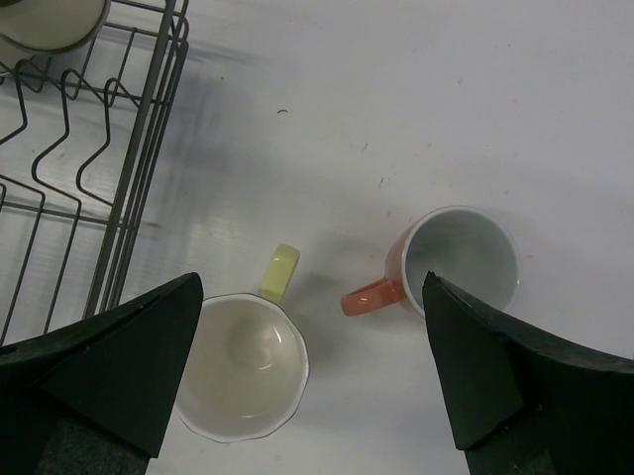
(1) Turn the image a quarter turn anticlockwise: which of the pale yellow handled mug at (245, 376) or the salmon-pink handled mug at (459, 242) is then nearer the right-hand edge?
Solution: The pale yellow handled mug
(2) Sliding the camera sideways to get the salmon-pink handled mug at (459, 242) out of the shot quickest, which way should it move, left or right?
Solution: Left
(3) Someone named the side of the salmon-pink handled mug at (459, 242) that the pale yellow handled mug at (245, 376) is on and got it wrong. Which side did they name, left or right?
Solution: Right
